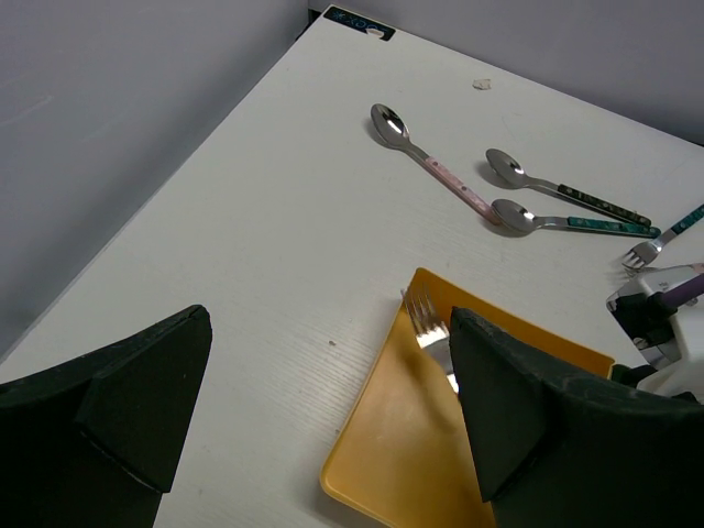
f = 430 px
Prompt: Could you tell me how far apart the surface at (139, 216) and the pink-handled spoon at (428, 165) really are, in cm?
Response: 33

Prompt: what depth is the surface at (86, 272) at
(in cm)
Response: 43

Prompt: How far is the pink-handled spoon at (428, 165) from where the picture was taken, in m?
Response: 0.52

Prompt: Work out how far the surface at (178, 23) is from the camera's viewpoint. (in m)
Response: 0.45

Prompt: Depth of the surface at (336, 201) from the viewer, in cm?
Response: 49

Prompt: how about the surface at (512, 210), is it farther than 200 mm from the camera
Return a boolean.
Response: True

